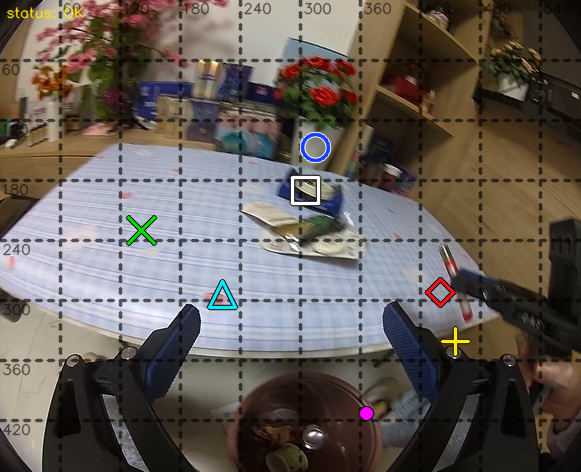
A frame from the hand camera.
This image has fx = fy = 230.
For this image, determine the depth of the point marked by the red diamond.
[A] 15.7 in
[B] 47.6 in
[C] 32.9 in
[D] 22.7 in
A
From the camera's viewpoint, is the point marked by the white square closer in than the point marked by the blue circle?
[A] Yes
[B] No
A
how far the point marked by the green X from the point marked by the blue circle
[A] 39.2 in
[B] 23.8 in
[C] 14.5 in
B
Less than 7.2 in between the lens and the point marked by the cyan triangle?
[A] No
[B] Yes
A
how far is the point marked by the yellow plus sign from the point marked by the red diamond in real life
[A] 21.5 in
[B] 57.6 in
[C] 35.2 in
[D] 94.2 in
A
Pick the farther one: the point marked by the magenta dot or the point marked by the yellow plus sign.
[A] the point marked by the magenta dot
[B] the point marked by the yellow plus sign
B
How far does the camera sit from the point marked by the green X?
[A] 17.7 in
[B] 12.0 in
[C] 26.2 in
B
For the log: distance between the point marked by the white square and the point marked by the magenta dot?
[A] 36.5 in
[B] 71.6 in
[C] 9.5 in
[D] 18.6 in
D
